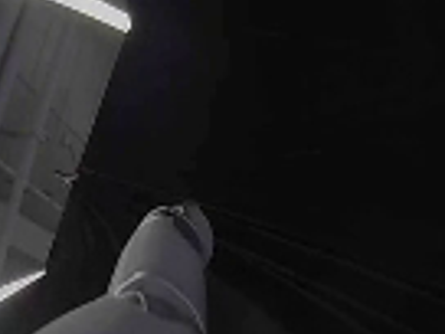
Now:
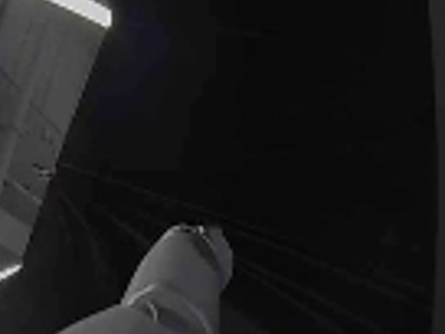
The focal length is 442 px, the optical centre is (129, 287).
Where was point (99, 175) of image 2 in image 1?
[122, 179]
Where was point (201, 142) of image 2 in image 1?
[224, 143]
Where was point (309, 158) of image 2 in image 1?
[333, 157]
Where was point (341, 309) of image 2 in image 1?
[369, 308]
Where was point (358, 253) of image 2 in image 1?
[384, 252]
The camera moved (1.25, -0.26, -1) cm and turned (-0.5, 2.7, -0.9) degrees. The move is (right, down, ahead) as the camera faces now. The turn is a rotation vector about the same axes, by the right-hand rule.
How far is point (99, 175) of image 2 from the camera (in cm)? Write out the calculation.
Same point in image 1: (122, 179)
Lens distortion: too large to triangulate
Depth by eye ≈ 155.7 cm
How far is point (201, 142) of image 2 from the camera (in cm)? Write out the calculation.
Same point in image 1: (224, 143)
Lens distortion: too large to triangulate
Depth by eye ≈ 143.1 cm
